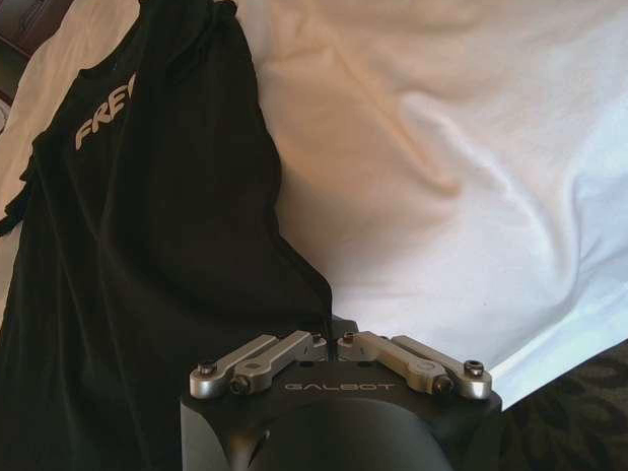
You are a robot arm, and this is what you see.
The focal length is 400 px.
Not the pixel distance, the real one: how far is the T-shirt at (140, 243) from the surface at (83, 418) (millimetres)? 140 millimetres
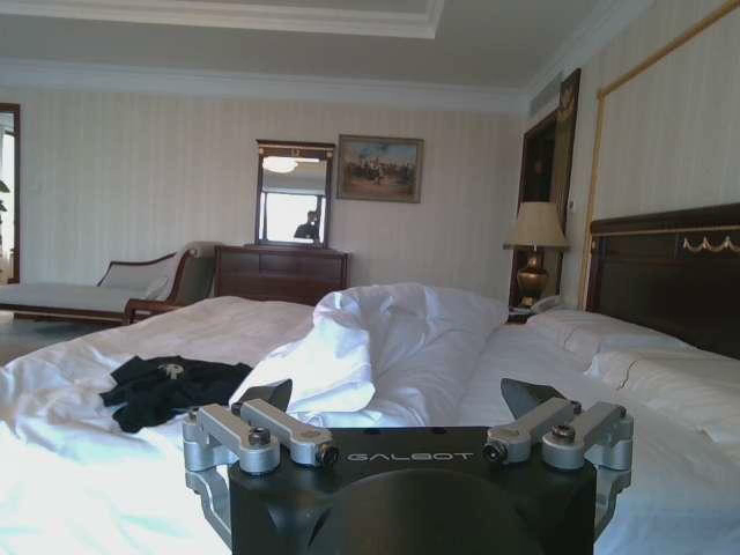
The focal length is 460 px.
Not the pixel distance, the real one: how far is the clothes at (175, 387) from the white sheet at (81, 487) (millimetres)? 238 millimetres
